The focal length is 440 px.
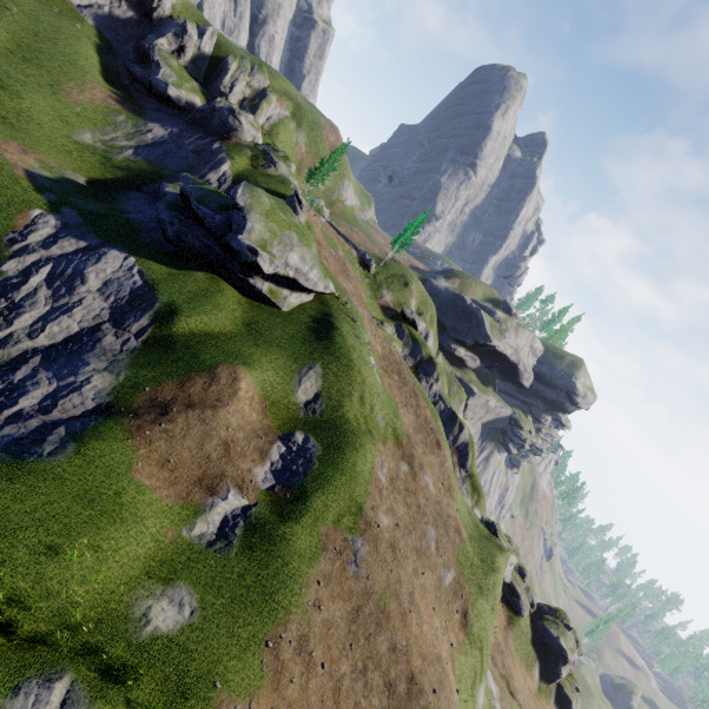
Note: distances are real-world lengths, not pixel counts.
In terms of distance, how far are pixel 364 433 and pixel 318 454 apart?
4985 mm

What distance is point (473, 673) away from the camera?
89.6 feet

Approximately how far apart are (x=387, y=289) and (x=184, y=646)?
51.8 m

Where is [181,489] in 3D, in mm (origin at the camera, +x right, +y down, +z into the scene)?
(-9036, 7056, 22578)

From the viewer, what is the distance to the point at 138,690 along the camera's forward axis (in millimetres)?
14588

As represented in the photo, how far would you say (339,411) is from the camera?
33.6 metres

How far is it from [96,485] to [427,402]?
1292 inches

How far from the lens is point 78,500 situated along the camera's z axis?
59.3 feet

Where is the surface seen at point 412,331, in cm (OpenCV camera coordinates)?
(755, -313, 5902)

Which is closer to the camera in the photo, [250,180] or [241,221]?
[241,221]

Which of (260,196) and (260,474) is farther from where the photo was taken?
(260,196)

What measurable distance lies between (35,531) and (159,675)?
7080 mm

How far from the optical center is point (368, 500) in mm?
28462

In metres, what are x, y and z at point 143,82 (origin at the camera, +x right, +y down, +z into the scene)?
(-26.55, -34.13, 53.86)

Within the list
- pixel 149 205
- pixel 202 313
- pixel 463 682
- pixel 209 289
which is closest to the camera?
pixel 463 682

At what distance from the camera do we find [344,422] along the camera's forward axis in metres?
33.0

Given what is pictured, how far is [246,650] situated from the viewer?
17853 millimetres

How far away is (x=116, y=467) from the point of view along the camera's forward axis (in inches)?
803

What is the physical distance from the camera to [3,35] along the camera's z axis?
1697 inches

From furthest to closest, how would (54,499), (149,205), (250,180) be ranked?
(250,180), (149,205), (54,499)

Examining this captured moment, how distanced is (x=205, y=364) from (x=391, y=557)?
16.9 meters

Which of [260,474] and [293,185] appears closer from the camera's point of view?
[260,474]

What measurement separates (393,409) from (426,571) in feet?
45.2
